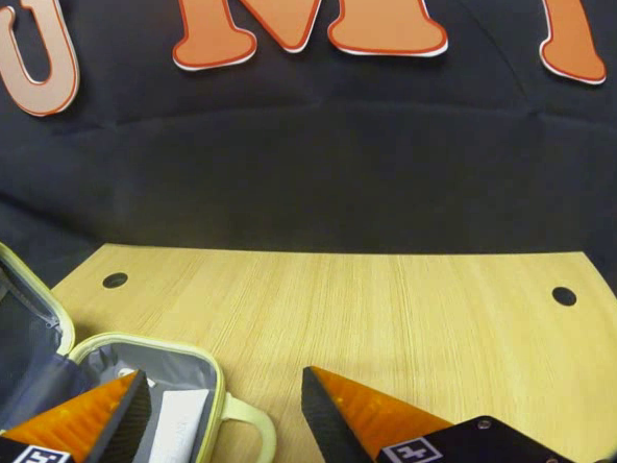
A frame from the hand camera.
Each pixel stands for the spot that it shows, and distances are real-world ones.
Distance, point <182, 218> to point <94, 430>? 0.547 m
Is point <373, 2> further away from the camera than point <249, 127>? no
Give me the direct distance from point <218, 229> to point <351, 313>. 0.295 m
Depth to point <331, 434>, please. 0.108 m
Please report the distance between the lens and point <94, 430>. 0.078 m
